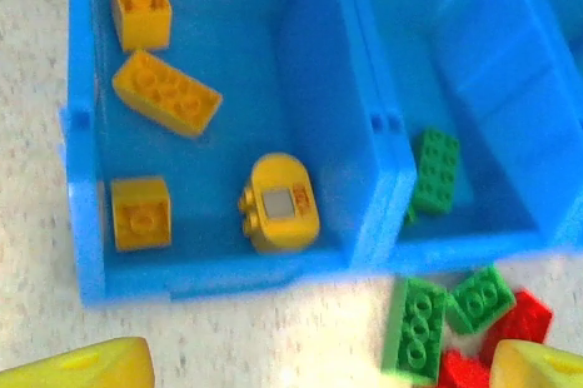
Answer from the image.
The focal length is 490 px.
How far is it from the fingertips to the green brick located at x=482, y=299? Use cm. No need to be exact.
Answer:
~28 cm.
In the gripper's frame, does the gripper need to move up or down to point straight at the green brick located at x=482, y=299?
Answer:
Down.
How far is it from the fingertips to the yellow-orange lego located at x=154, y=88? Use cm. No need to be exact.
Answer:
~27 cm.
